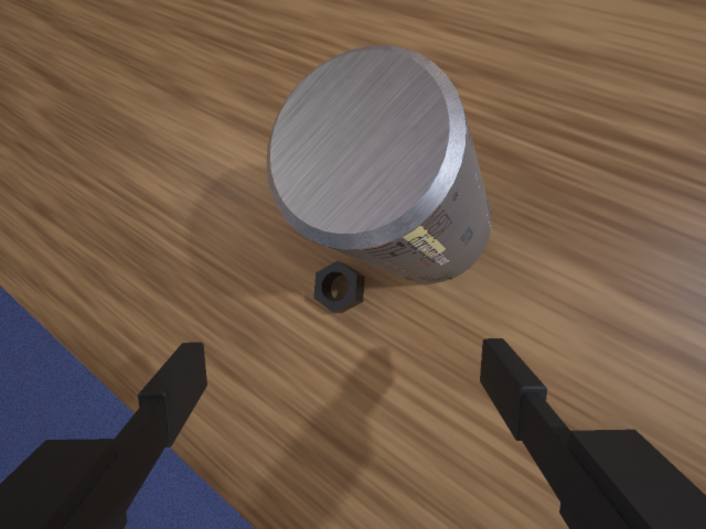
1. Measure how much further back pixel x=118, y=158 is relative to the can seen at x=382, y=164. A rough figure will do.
roughly 22 centimetres
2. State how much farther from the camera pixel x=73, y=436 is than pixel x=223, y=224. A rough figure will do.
roughly 116 centimetres
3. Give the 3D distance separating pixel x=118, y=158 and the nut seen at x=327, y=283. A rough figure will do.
roughly 21 centimetres
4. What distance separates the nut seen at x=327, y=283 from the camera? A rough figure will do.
roughly 25 centimetres
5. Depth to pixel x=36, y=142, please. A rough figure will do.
roughly 38 centimetres
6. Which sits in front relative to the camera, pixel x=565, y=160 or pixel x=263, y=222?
pixel x=565, y=160
